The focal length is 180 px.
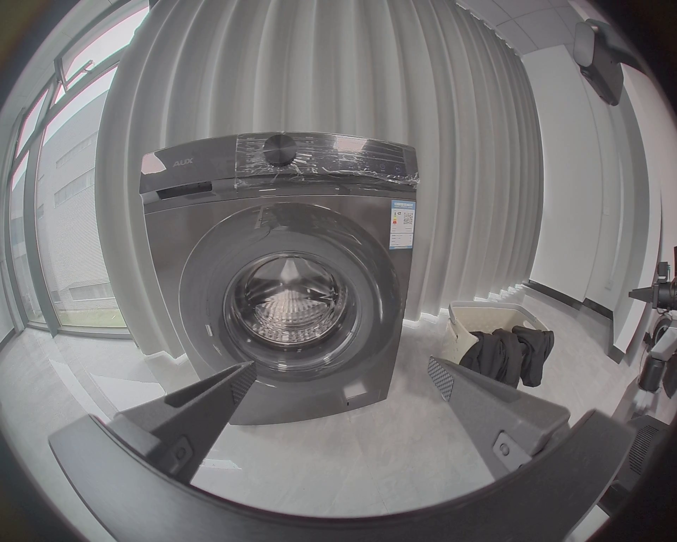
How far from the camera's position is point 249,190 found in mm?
294

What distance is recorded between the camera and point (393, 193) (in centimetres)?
36.7

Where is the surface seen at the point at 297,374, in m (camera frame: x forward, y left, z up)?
(0.428, 0.105, -0.268)

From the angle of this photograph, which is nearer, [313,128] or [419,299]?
[313,128]

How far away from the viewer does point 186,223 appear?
0.926ft

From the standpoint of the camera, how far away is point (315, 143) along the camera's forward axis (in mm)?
300

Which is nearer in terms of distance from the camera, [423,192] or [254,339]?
[254,339]

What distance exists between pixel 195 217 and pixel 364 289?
367 mm

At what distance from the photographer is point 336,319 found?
46.3 cm

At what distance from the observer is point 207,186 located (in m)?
0.271

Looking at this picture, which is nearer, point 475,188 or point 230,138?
point 230,138

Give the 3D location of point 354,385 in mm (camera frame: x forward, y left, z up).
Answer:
(527, -52, -368)

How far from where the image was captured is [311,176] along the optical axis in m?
0.311

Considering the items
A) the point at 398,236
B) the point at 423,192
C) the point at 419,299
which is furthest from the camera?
the point at 419,299

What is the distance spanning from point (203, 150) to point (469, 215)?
133.5 centimetres

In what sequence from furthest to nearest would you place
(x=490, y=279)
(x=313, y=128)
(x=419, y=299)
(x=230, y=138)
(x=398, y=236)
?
(x=490, y=279) → (x=419, y=299) → (x=313, y=128) → (x=398, y=236) → (x=230, y=138)

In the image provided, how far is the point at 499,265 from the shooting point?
4.197 ft

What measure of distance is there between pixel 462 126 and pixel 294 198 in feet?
4.003

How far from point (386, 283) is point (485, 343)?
383 mm

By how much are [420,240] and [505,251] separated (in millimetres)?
1032

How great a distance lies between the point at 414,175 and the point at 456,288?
43.43 inches

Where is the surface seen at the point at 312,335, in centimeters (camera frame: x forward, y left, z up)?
(49.1, 7.1, -17.9)

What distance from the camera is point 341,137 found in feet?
1.018
